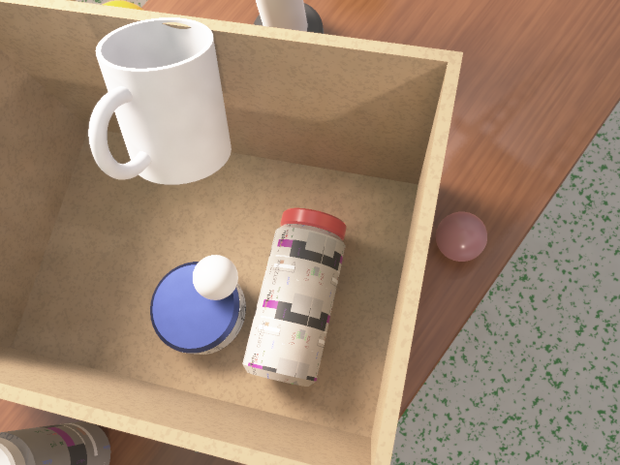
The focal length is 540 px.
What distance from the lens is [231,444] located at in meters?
0.29

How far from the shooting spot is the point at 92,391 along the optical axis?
0.36 metres

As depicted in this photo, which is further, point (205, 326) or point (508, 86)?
point (508, 86)

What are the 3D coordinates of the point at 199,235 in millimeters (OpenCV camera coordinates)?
(-113, 3, 552)

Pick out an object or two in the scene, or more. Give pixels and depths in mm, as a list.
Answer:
- mug (162, 103): 329 mm
- ball (461, 236): 480 mm
- can (194, 314): 495 mm

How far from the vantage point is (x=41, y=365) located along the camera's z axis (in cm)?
44.6

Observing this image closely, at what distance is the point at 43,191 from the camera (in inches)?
21.44

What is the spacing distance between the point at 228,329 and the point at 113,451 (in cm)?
16.2

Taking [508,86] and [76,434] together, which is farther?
[508,86]

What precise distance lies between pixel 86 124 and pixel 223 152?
28.3 centimetres

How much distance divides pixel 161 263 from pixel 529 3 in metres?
0.48

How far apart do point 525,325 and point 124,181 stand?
908 millimetres

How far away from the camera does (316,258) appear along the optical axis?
1.534ft

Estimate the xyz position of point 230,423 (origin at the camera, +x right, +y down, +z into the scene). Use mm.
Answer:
(-53, 128, 363)

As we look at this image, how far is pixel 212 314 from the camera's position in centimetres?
49.3

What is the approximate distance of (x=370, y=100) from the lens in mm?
400

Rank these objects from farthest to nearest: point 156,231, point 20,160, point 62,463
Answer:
point 156,231 > point 20,160 > point 62,463

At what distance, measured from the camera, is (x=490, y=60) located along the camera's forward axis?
572 mm
